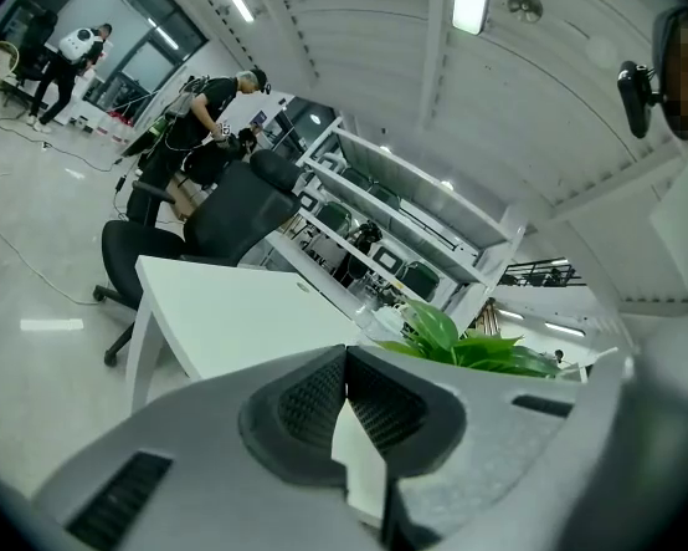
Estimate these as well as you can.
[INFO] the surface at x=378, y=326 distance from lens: 529 mm
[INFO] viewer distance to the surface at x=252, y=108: 2935 mm
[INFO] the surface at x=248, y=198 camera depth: 821 mm
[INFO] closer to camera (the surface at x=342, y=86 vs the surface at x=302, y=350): the surface at x=302, y=350
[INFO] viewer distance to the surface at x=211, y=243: 801 mm
